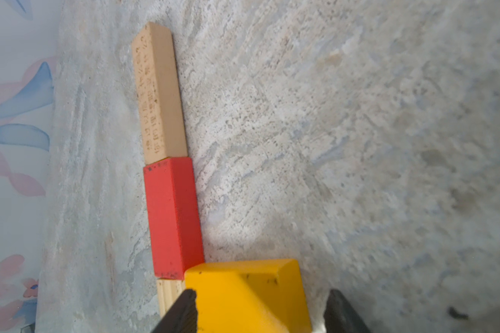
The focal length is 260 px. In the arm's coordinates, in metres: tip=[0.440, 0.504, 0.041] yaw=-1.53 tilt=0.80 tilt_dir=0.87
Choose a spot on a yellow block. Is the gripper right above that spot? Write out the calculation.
Yellow block: pixel (250, 301)
Spot straight below the gripper: (268, 301)
Error right in the image ≈ -0.010 m
Error up in the image ≈ -0.003 m
Image right, in the arm's axes = (cos(yaw), sin(yaw)) = (cos(-1.53), sin(-1.53)) = (0.041, -0.999)
Image up, in the arm's axes = (-sin(yaw), cos(yaw)) = (0.999, 0.041)
Move = error right × image right + error up × image up = -0.010 × (0.041, -0.999) + (-0.003) × (0.999, 0.041) = (-0.003, 0.010) m
New position = tip + move = (0.440, 0.504) + (-0.003, 0.010) = (0.437, 0.514) m
Length of the move = √((-0.003)² + 0.010²) = 0.010 m
Lined up (within 0.02 m)? 0.010 < 0.02, so yes
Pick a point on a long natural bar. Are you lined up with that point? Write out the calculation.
Long natural bar: pixel (159, 92)
Spot straight below the gripper: (268, 301)
Error right in the image ≈ -0.073 m
Error up in the image ≈ 0.086 m
Image right, in the arm's axes = (cos(yaw), sin(yaw)) = (cos(-1.53), sin(-1.53)) = (0.041, -0.999)
Image up, in the arm's axes = (-sin(yaw), cos(yaw)) = (0.999, 0.041)
Move = error right × image right + error up × image up = -0.073 × (0.041, -0.999) + 0.086 × (0.999, 0.041) = (0.083, 0.076) m
New position = tip + move = (0.440, 0.504) + (0.083, 0.076) = (0.523, 0.580) m
Length of the move = √(0.083² + 0.076²) = 0.113 m
Lined up (within 0.02 m)? 0.113 ≥ 0.02, so no
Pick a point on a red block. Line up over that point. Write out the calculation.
Red block: pixel (173, 218)
Spot straight below the gripper: (268, 301)
Error right in the image ≈ -0.061 m
Error up in the image ≈ 0.023 m
Image right, in the arm's axes = (cos(yaw), sin(yaw)) = (cos(-1.53), sin(-1.53)) = (0.041, -0.999)
Image up, in the arm's axes = (-sin(yaw), cos(yaw)) = (0.999, 0.041)
Move = error right × image right + error up × image up = -0.061 × (0.041, -0.999) + 0.023 × (0.999, 0.041) = (0.020, 0.062) m
New position = tip + move = (0.440, 0.504) + (0.020, 0.062) = (0.460, 0.566) m
Length of the move = √(0.020² + 0.062²) = 0.065 m
Already lined up (within 0.02 m)? 0.065 ≥ 0.02, so no
